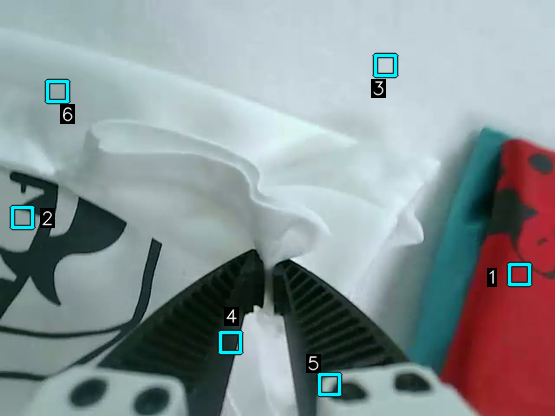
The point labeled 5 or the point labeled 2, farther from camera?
I think the point labeled 2.

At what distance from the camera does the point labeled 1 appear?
It's about 150 mm away.

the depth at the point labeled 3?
Its depth is about 184 mm.

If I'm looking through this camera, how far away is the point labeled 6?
Close to 159 mm.

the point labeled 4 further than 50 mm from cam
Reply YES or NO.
YES

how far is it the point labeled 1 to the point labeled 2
About 202 mm.

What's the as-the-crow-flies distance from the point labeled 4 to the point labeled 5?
Approximately 40 mm.

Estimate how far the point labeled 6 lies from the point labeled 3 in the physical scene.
Approximately 143 mm.

